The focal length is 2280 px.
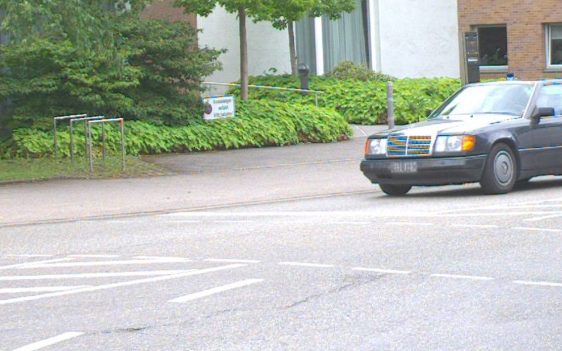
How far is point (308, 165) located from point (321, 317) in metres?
19.4

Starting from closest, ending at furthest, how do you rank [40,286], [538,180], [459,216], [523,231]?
[40,286], [523,231], [459,216], [538,180]

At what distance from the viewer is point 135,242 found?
2082 cm

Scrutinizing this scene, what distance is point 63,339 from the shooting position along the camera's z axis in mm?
13851

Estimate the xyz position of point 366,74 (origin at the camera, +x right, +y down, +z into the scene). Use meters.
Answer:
(1.72, -2.04, 46.11)

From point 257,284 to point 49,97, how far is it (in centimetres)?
1981

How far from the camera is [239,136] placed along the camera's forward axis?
37.2 m

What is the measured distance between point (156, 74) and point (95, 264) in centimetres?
1787

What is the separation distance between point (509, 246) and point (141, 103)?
55.0 ft

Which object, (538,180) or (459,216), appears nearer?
(459,216)

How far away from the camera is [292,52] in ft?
160

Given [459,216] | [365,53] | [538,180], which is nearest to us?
[459,216]

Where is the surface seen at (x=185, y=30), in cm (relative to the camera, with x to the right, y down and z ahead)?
(-155, -235, 3716)

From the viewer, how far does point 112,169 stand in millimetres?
32174

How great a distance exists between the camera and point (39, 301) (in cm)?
1576

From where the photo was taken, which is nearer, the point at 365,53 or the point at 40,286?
the point at 40,286

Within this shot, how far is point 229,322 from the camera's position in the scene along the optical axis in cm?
1450

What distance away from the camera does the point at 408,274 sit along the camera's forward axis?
56.9 feet

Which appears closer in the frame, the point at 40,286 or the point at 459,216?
the point at 40,286

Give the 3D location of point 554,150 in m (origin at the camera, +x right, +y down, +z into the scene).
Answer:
(3.27, -0.29, 27.26)

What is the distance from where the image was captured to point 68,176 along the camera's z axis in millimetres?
30367

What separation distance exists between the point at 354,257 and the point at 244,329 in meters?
4.72

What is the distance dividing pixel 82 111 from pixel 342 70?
1527 cm
